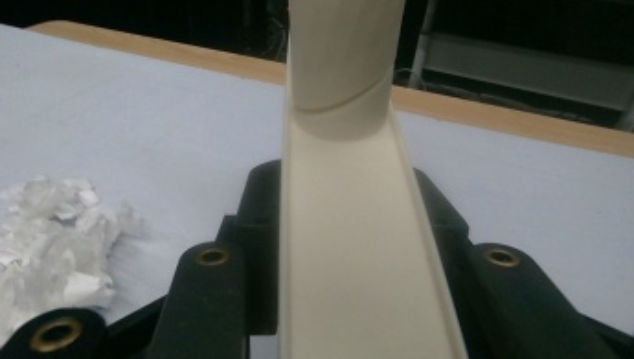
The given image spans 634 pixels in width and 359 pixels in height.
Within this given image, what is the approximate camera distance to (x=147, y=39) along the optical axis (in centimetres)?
54.0

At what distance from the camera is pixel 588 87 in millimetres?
1425

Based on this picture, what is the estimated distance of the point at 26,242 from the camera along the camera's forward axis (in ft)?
0.70

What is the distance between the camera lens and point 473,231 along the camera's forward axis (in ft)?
0.82

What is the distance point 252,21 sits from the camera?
1692 mm

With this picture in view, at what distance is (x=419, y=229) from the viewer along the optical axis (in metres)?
0.08

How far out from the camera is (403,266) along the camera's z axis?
73mm

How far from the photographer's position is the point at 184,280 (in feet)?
0.21

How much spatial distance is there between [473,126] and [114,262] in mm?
330

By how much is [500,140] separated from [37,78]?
0.44m

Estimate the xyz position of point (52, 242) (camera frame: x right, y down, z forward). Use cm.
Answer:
(-11.9, 2.8, 17.3)

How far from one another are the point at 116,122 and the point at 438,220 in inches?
12.53

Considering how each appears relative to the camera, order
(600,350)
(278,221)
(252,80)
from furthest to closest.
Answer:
(252,80) → (278,221) → (600,350)

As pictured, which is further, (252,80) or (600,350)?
(252,80)

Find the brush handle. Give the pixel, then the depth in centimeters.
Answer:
[353,238], 7.8 centimeters

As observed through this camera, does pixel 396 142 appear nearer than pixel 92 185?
Yes

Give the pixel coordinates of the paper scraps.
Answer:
[41, 242]

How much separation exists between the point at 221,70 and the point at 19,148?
0.23 meters

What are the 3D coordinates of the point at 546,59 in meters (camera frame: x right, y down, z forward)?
(0.801, -0.417, 1.424)
